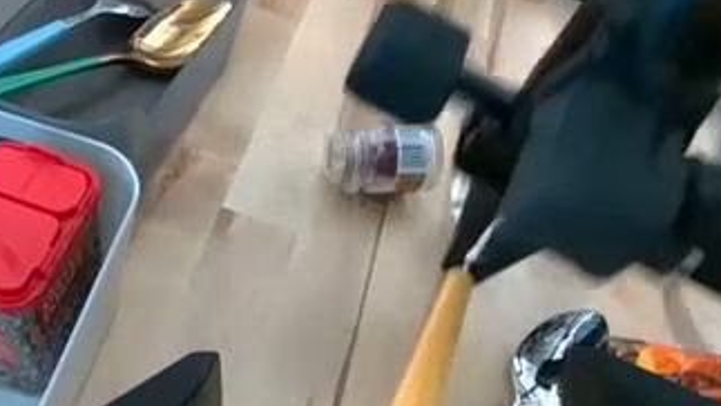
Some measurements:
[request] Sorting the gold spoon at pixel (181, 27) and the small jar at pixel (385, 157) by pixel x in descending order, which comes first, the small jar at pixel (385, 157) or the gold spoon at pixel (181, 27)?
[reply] The small jar.
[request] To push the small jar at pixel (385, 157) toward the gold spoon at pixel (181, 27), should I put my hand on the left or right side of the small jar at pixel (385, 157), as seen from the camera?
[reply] Right.
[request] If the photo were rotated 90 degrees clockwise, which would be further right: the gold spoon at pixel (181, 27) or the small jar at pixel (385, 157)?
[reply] The gold spoon.
